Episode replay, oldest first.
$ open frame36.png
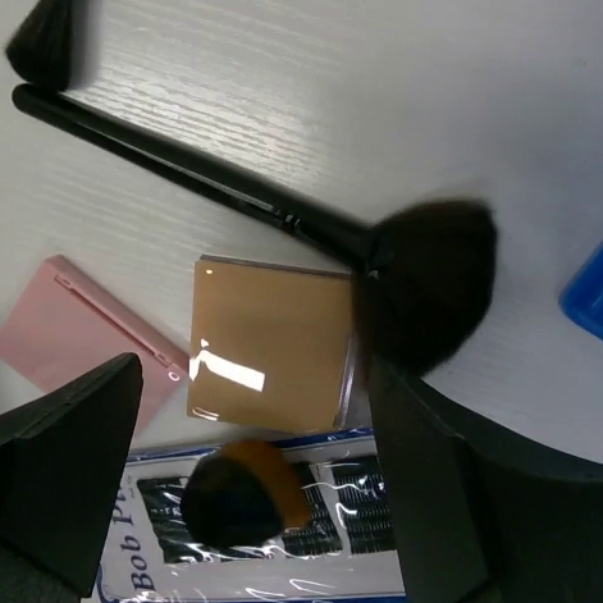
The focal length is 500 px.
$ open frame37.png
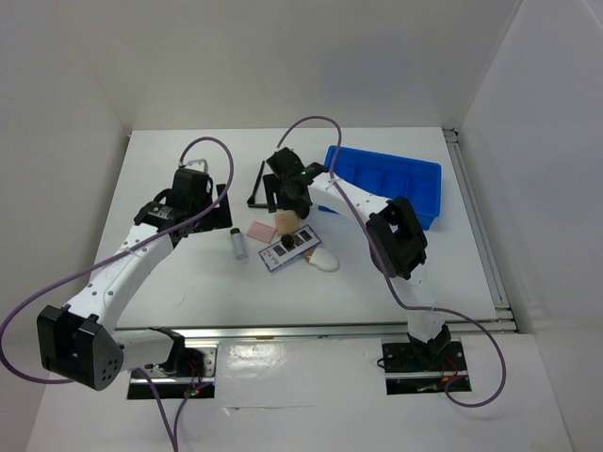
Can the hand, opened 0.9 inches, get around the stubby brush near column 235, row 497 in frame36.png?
No
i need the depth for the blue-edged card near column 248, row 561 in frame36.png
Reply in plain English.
The distance between the camera and the blue-edged card near column 248, row 561 in frame36.png comes out to 9 inches.
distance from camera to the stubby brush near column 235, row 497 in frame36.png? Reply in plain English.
The camera sees the stubby brush near column 235, row 497 in frame36.png at a depth of 8 inches.
